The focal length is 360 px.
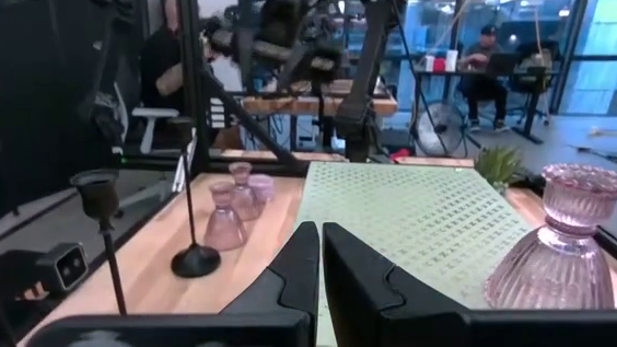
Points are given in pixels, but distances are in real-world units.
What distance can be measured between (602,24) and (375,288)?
5.11 m

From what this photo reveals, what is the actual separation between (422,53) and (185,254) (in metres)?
3.81

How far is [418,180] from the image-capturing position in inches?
17.14

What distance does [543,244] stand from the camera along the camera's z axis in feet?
0.70

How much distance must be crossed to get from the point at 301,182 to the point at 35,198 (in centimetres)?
265.5

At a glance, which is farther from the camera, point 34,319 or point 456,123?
point 456,123

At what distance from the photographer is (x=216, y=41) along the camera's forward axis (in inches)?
20.80

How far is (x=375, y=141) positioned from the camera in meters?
0.79

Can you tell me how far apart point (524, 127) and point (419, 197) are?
4.10 meters

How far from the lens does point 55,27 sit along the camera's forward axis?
8.257 feet

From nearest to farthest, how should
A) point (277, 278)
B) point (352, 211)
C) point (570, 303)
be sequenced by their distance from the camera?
1. point (277, 278)
2. point (570, 303)
3. point (352, 211)

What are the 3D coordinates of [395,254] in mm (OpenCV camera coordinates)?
(69, 64, 284)

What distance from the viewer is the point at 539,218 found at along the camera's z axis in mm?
633

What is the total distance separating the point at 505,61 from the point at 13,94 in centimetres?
419.3

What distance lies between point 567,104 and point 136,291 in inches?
194.90

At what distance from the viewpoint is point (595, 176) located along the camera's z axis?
19.7 cm

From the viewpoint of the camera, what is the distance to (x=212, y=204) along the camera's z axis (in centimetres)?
67.4

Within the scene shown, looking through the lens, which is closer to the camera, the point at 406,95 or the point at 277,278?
the point at 277,278

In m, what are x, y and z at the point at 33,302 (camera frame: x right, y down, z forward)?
(-0.327, 0.153, 0.401)

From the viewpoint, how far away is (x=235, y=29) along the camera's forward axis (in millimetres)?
498

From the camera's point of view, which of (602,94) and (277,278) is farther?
(602,94)

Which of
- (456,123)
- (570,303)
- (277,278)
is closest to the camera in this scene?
(277,278)

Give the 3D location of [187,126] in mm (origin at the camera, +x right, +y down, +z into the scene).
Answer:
(-143, -55, 416)
